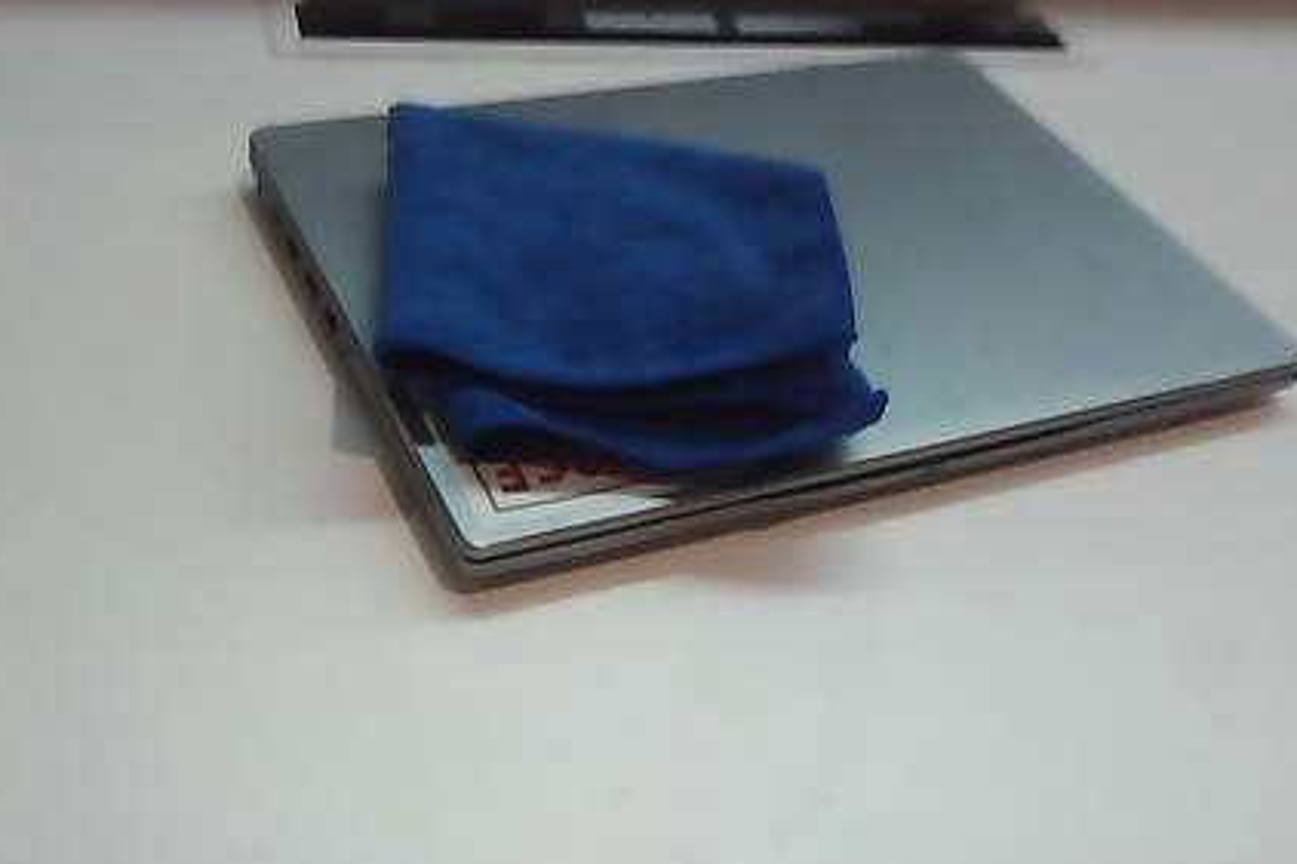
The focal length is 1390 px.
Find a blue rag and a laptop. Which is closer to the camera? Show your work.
Blue rag: at (634, 299), depth ~ 43.4 cm
Laptop: at (1037, 321), depth ~ 49.5 cm
Depths: 43.4 < 49.5
Closer to the camera: blue rag
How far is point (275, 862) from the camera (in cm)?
33.3
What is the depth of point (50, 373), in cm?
44.7
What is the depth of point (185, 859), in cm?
33.1
